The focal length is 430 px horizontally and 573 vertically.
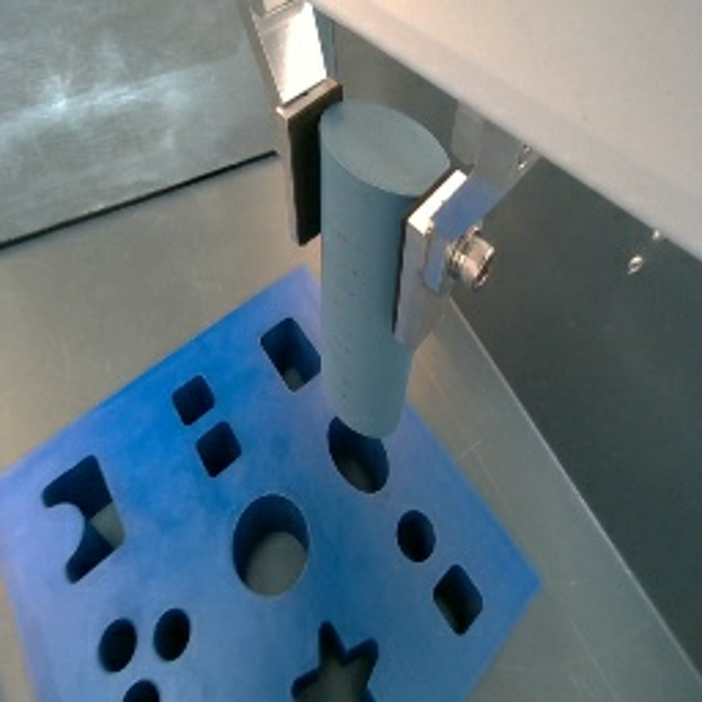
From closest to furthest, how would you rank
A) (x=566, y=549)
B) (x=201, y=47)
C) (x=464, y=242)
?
(x=464, y=242)
(x=566, y=549)
(x=201, y=47)

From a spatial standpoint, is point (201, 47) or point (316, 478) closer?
point (316, 478)

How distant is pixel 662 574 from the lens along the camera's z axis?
0.28 meters

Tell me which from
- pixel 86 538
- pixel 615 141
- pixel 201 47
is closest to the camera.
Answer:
pixel 615 141

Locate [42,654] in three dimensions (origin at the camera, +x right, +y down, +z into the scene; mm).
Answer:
(-148, 112, 209)

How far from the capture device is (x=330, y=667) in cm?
25.3

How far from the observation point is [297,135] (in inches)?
5.16

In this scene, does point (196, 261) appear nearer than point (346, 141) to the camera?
No

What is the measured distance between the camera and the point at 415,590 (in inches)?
9.17

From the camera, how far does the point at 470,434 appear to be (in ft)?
1.10

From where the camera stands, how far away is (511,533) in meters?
0.30

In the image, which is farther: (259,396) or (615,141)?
(259,396)

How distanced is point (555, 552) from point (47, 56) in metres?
0.53

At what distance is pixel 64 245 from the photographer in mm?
396

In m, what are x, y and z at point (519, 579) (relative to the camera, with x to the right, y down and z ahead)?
(0.099, 0.097, 0.239)

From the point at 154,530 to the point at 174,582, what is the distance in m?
0.03

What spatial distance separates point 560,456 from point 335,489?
7.31 inches

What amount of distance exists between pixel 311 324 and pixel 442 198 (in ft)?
0.67

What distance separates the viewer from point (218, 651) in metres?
0.21

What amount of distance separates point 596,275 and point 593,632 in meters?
0.17

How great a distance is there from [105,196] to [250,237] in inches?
5.69

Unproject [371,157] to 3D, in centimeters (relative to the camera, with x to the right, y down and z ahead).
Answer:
(0.8, -4.1, 12.2)

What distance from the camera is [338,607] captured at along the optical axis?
227 millimetres
